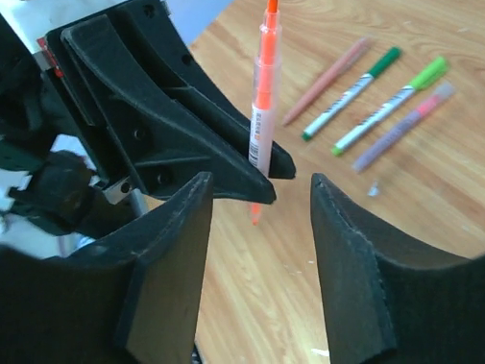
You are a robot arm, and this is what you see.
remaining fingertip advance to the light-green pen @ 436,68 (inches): 7.8
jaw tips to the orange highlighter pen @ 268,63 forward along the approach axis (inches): 1.0
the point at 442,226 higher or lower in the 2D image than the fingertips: lower
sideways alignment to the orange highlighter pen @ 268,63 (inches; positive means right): +0.3
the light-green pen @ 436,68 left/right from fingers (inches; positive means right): +6.8
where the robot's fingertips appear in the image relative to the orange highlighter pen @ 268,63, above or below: below
